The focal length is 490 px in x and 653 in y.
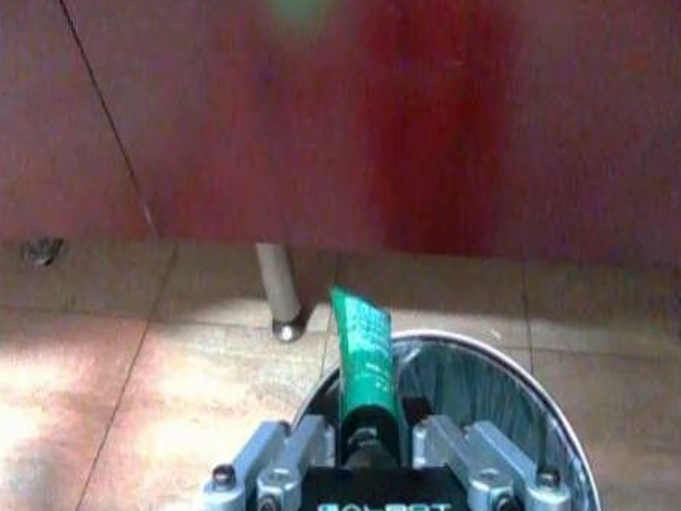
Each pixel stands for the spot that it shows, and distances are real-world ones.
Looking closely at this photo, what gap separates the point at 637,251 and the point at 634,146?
10.7cm

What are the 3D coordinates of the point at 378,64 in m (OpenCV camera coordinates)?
(0.033, -0.124, 0.420)

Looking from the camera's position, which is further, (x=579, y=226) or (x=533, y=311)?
(x=533, y=311)

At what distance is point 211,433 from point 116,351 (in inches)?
8.39

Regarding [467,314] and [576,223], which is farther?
[467,314]

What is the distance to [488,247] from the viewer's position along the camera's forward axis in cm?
52.1

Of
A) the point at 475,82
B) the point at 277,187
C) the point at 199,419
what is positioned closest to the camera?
the point at 475,82

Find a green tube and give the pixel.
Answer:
(365, 364)

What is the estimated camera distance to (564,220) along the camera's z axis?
0.483 m

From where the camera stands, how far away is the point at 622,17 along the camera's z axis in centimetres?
36.3

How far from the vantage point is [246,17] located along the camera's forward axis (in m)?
0.414

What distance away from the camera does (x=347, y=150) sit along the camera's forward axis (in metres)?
0.479

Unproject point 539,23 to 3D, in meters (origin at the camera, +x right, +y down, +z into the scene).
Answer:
(0.155, -0.137, 0.376)

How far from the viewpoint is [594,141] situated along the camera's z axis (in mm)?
427

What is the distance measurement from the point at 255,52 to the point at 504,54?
0.706 feet

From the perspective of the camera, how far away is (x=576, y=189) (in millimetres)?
459

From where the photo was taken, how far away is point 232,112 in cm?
47.5

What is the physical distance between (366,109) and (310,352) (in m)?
0.356
